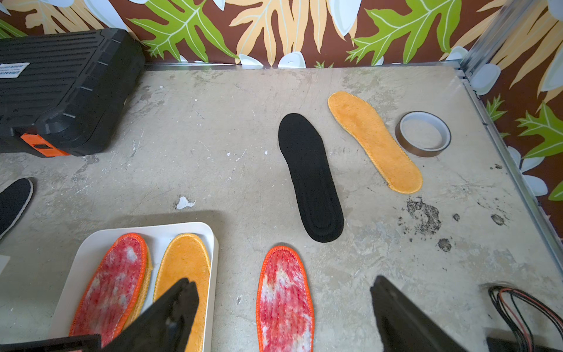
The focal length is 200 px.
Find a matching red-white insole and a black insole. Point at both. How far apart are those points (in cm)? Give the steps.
Matching red-white insole: at (284, 317), depth ≈ 25.1 cm
Black insole: at (311, 179), depth ≈ 33.2 cm
Offset in the image plane ≈ 16.8 cm
Depth offset = 33.2 − 25.1 = 8.1 cm
Straight-line distance = √(offset in the image plane² + depth offset²) = √(16.8² + 8.1²) = 18.7 cm
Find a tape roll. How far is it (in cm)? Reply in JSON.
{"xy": [423, 134], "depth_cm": 36.7}
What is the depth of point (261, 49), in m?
0.465
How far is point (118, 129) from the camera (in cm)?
41.1
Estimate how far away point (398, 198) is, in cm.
31.9
